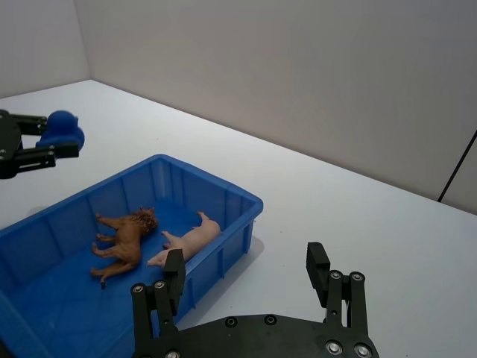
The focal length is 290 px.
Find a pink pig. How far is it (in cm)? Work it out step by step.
Location: (201, 235)
Opposite edges: (148, 260), (217, 223)
Apparent span = sqrt((217 - 148)^2 + (260 - 223)^2) = 78 px
True span: about 8.8 cm
Depth = focal length * true span / apparent span = 290 * 8.8 / 78 = 32.7 cm
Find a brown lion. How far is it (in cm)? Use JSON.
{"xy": [131, 227], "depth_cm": 34.9}
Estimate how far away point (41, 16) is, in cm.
73.3
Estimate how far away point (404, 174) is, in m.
0.49
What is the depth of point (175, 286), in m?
0.15
